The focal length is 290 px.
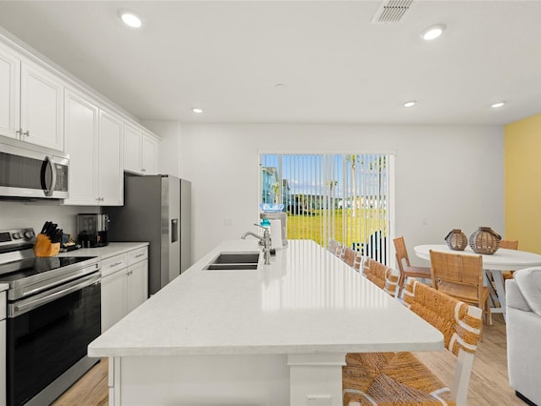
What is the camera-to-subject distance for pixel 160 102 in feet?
12.1

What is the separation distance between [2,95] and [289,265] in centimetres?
210

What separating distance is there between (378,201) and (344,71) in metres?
2.72

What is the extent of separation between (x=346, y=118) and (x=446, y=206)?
222 centimetres

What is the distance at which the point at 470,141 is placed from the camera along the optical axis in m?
4.73

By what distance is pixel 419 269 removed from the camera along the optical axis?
3.80 metres

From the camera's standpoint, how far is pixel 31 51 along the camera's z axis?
247 centimetres

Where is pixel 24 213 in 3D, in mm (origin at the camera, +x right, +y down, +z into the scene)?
(-2003, 81, 2416)

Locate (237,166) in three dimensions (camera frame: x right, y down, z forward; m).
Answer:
(-0.52, -0.58, 4.66)

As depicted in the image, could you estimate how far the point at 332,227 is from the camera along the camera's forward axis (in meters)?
4.90

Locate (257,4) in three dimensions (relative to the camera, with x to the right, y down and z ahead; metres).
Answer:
(-0.08, -1.29, 1.89)

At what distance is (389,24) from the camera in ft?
6.79

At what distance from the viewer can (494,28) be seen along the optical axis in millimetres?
2111

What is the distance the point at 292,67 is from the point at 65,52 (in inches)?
77.4

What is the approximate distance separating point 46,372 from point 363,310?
1.99 meters

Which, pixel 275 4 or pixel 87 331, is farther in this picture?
pixel 87 331

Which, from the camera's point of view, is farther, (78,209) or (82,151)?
(78,209)

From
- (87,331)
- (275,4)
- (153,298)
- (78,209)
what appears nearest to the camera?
(153,298)

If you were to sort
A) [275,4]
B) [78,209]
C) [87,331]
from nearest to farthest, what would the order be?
[275,4] < [87,331] < [78,209]

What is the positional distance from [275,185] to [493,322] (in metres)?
3.34

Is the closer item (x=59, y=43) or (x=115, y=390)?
(x=115, y=390)

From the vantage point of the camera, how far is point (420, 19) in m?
2.02

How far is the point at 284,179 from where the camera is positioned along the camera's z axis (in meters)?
4.89
